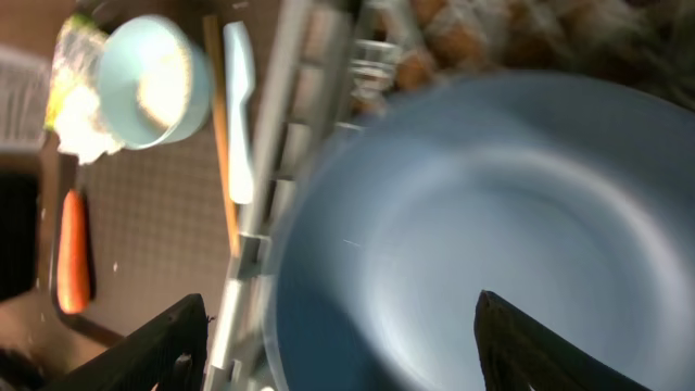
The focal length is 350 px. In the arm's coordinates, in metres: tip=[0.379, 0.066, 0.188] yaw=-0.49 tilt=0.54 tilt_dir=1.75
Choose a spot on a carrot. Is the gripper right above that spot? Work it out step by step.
Carrot: pixel (73, 272)
Going straight down, the gripper lands at: (431, 236)
Gap right in the picture ≈ -0.405 m
Gap up in the picture ≈ -0.061 m
Picture right, in the arm's axes = (cos(yaw), sin(yaw)) = (cos(-0.49), sin(-0.49)) = (0.882, -0.471)
Picture up, in the arm's axes = (-sin(yaw), cos(yaw)) = (0.471, 0.882)
Move = gap right * picture right + gap up * picture up = -0.405 * (0.882, -0.471) + (-0.061) * (0.471, 0.882) = (-0.386, 0.137) m
Goal = tip + move = (0.379, 0.066) + (-0.386, 0.137) = (-0.007, 0.203) m
Length of the move = sqrt((-0.386)^2 + 0.137^2) = 0.410 m
Lined up (within 0.02 m)? 0.410 >= 0.02, so no
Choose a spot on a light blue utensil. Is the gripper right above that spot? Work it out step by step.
Light blue utensil: pixel (146, 39)
Going straight down, the gripper lands at: (431, 236)
Gap right in the picture ≈ -0.263 m
Gap up in the picture ≈ 0.179 m
Picture right, in the arm's axes = (cos(yaw), sin(yaw)) = (cos(-0.49), sin(-0.49)) = (0.882, -0.471)
Picture up, in the arm's axes = (-sin(yaw), cos(yaw)) = (0.471, 0.882)
Move = gap right * picture right + gap up * picture up = -0.263 * (0.882, -0.471) + 0.179 * (0.471, 0.882) = (-0.148, 0.282) m
Goal = tip + move = (0.379, 0.066) + (-0.148, 0.282) = (0.231, 0.348) m
Length of the move = sqrt((-0.148)^2 + 0.282^2) = 0.318 m
Lined up (within 0.02 m)? 0.318 >= 0.02, so no
